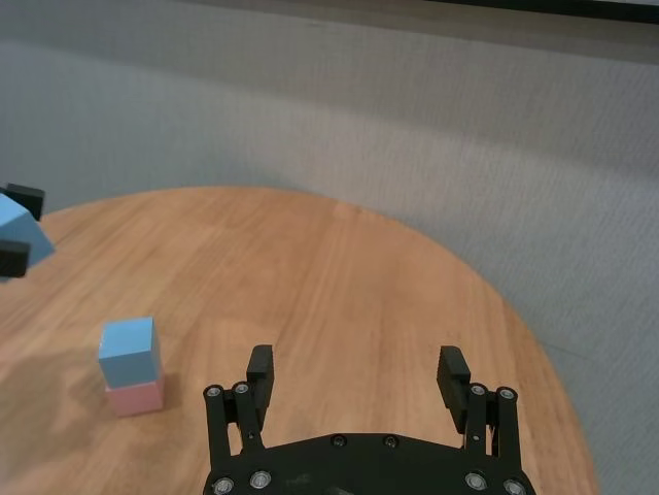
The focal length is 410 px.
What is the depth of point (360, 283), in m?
0.407
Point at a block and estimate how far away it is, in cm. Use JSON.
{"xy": [129, 350], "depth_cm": 24.9}
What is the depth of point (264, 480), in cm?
10.2
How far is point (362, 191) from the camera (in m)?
0.521
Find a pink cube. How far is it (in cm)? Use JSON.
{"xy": [145, 397], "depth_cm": 27.0}
